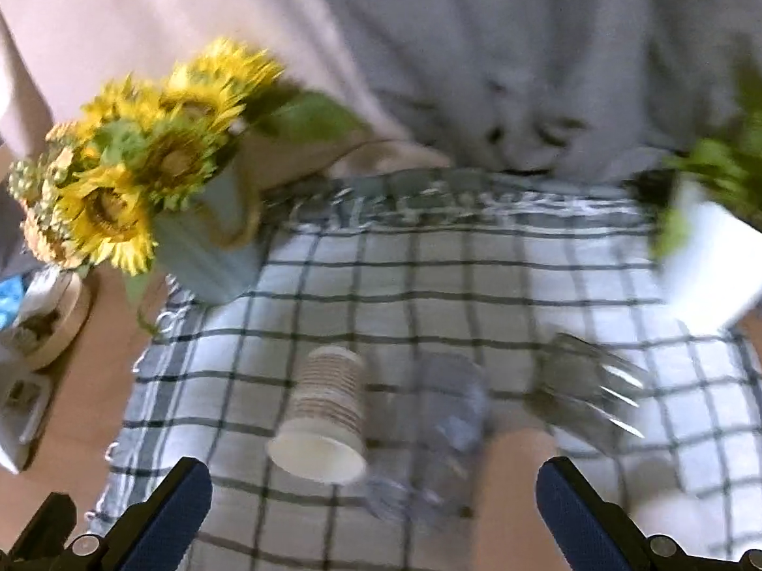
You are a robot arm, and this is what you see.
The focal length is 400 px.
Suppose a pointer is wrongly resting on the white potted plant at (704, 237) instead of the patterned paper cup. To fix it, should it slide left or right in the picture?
Left
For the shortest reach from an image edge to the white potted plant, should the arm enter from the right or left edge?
Right
